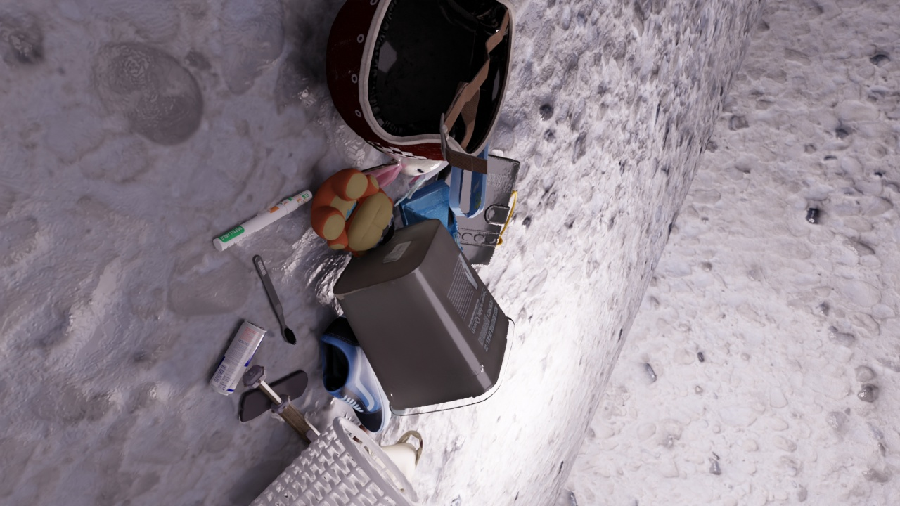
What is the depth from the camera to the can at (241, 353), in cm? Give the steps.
Edge pixels: (255, 325), (218, 393)
Physical size parallel to the image plane ≈ 9.9 cm
Size in pixels = sqrt((255 - 218)^2 + (393 - 325)^2) = 77 px
Focal length ≈ 650 px
Distance from the camera = focal length * physical size / size in pixels = 650 * 9.9 / 77 = 83.6 cm
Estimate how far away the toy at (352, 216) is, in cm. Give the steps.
Edge pixels: (353, 168), (353, 253)
Physical size parallel to the image plane ≈ 11.8 cm
Size in pixels = 253 - 168 = 85 px
Distance from the camera = focal length * physical size / size in pixels = 650 * 11.8 / 85 = 90.2 cm
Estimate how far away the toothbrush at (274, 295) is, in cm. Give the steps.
Edge pixels: (254, 255), (292, 344)
Physical size parallel to the image plane ≈ 13.1 cm
Size in pixels = sqrt((292 - 254)^2 + (344 - 255)^2) = 97 px
Distance from the camera = focal length * physical size / size in pixels = 650 * 13.1 / 97 = 87.8 cm
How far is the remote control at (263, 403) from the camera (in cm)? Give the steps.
Edge pixels: (238, 410), (308, 378)
Physical size parallel to the image plane ≈ 11.1 cm
Size in pixels = sqrt((308 - 238)^2 + (410 - 378)^2) = 77 px
Distance from the camera = focal length * physical size / size in pixels = 650 * 11.1 / 77 = 93.7 cm
